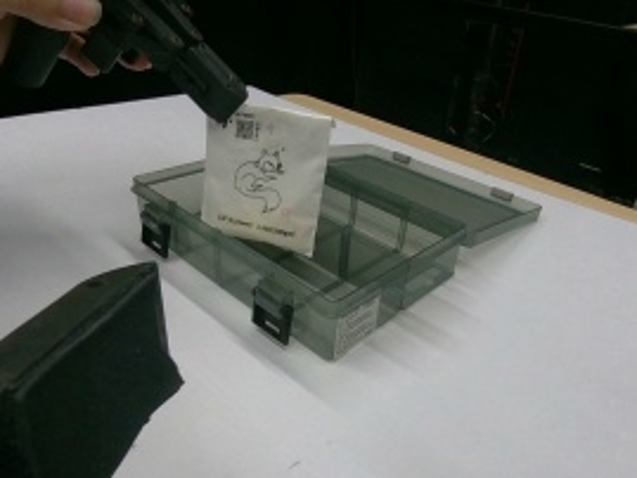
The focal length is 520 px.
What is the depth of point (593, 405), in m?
0.267
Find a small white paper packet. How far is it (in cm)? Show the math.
Location: (261, 181)
Edges: (252, 238), (272, 107)
Apparent size = √((272 - 252)² + (238 - 107)²) = 133 px
Real size ≈ 8.0 cm
Depth = focal length × real size / apparent size = 520 × 8.0 / 133 = 31.3 cm
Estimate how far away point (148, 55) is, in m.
0.282
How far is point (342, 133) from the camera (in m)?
0.611
